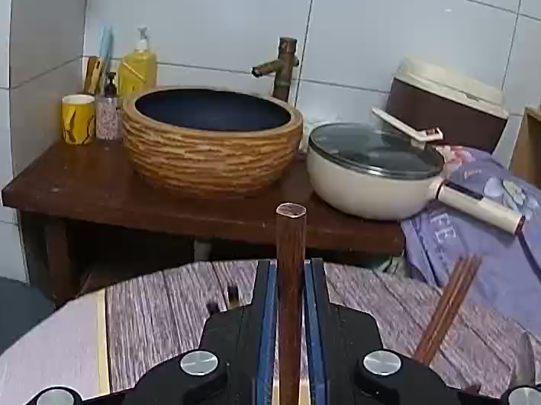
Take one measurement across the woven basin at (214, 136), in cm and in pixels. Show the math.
Real size ≈ 34.7 cm
Opposite edges: (122, 136), (298, 150)
Size in pixels = √((298 − 122)² + (150 − 136)²) = 177 px
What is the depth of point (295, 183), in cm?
101.6
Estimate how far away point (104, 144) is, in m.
1.072
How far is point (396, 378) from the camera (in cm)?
7.4
